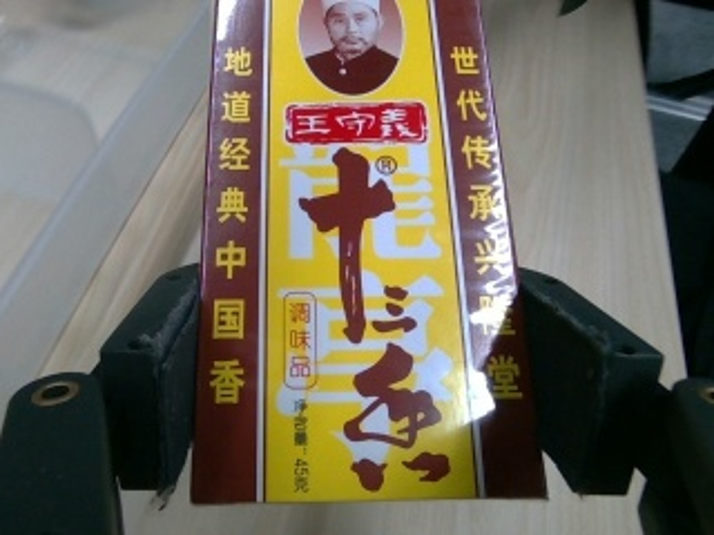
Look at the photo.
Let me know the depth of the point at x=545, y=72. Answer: 29.1 cm
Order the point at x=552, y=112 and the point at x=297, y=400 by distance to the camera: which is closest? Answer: the point at x=297, y=400
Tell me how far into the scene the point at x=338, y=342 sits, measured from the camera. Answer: 8.2 cm
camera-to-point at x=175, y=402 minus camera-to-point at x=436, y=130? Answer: -2.5 cm
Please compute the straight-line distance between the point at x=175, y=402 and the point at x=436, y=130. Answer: 6.7 cm
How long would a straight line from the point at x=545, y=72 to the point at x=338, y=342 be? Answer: 26.9 cm
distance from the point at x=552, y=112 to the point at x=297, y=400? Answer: 25.0 cm
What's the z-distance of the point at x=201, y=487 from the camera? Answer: 7.4 cm
